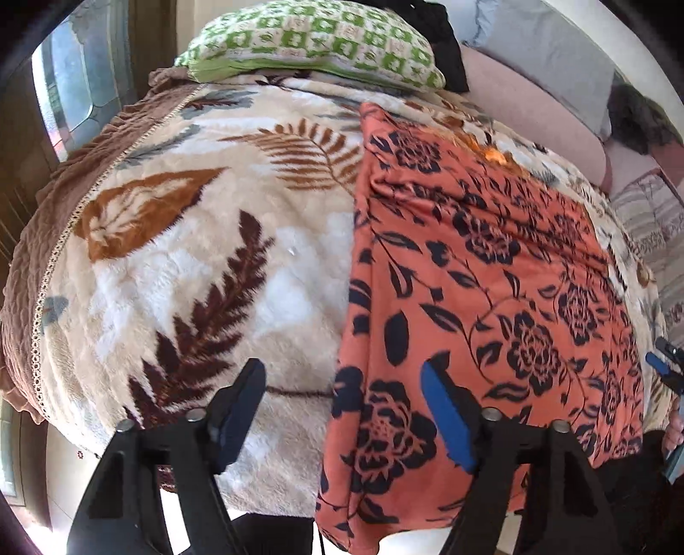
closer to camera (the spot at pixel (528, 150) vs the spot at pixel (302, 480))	the spot at pixel (302, 480)
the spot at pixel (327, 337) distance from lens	15.9cm
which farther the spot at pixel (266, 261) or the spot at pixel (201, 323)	the spot at pixel (266, 261)
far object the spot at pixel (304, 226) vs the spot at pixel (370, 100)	the spot at pixel (370, 100)
